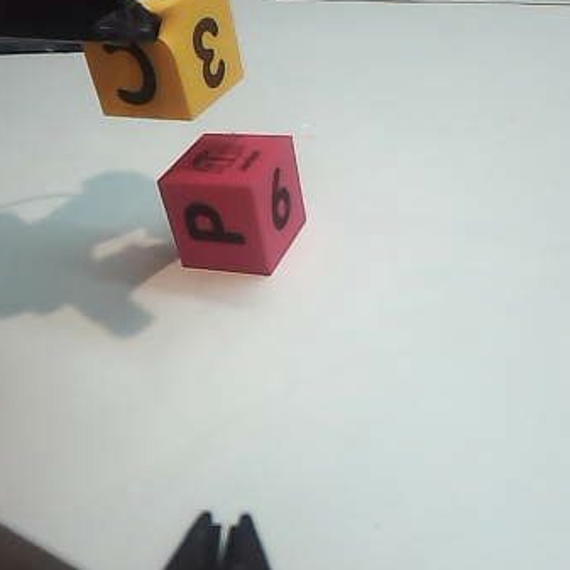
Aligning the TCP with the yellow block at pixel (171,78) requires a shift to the left.
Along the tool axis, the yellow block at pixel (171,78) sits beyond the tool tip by 25.6 centimetres.
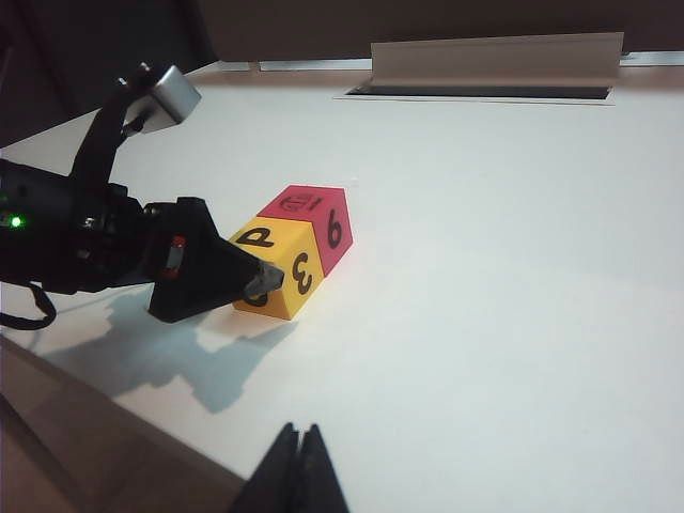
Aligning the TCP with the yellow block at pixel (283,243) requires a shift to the left.
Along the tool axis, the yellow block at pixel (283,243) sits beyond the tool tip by 21.7 centimetres.
